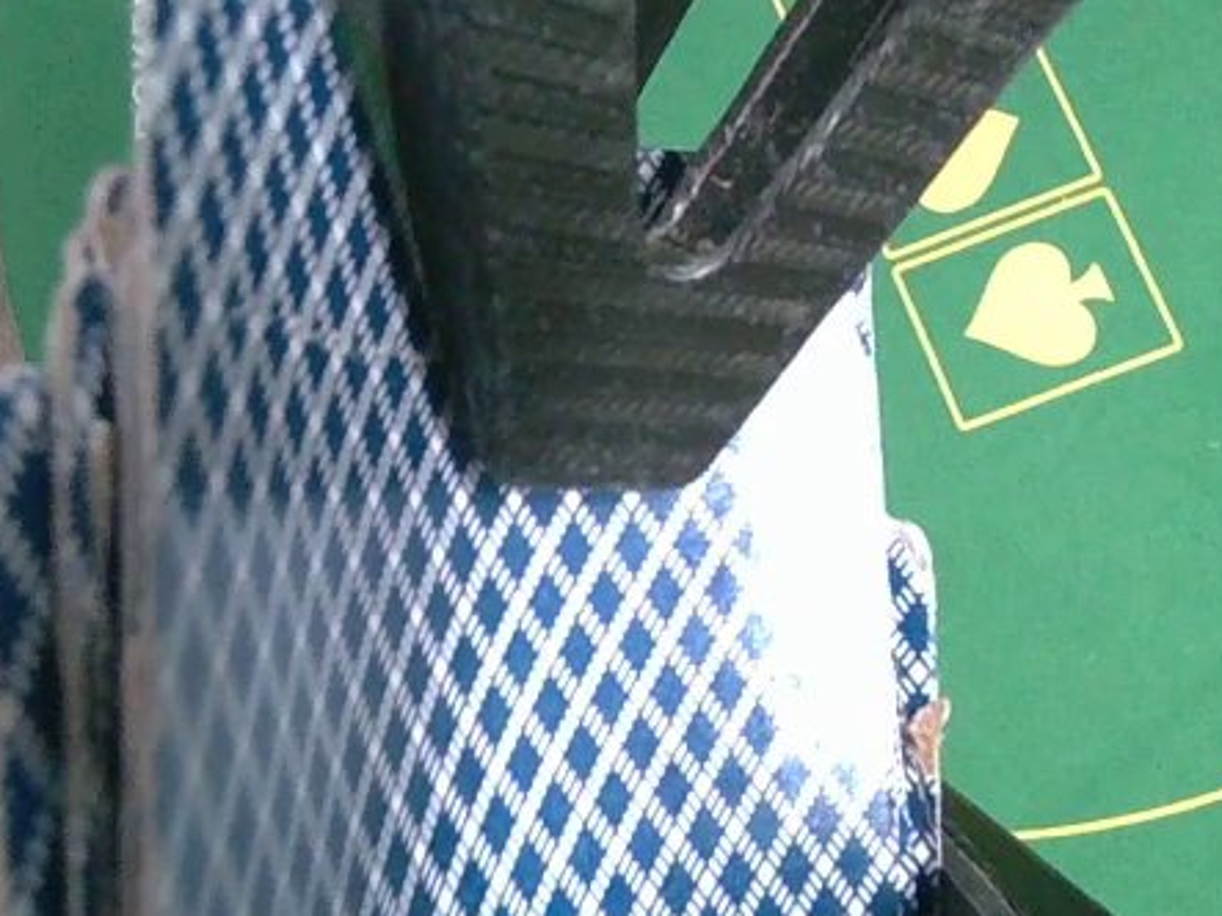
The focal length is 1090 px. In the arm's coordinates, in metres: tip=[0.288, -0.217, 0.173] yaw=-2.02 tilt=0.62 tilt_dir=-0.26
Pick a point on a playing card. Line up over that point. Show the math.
Playing card: at (528, 790)
Spot straight below the gripper: (616, 842)
Error right in the image ≈ -0.001 m
Error up in the image ≈ 0.009 m
Image right, in the arm's axes = (cos(yaw), sin(yaw)) = (cos(-2.02), sin(-2.02)) = (-0.434, -0.901)
Image up, in the arm's axes = (-sin(yaw), cos(yaw)) = (0.901, -0.434)
Move = error right × image right + error up × image up = -0.001 × (-0.434, -0.901) + 0.009 × (0.901, -0.434) = (0.009, -0.003) m
Goal = tip + move = (0.288, -0.217) + (0.009, -0.003) = (0.297, -0.220) m
Length of the move = √(0.009² + (-0.003)²) = 0.009 m
Lined up already (within 0.02 m)? 0.009 < 0.02, so yes
